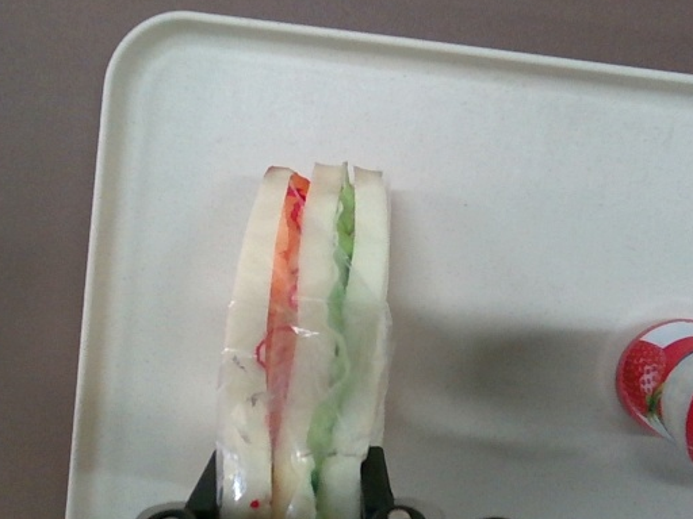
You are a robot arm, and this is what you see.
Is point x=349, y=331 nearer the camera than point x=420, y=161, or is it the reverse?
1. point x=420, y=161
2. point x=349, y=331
2. point x=349, y=331

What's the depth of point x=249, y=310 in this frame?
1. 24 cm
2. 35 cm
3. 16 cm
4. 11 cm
3. 16 cm

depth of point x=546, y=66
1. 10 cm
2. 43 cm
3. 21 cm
3. 21 cm

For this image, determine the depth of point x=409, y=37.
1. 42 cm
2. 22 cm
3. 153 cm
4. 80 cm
2. 22 cm

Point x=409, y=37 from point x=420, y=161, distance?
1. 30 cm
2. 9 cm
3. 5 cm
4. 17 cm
3. 5 cm

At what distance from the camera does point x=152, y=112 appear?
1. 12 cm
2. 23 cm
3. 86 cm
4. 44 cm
2. 23 cm

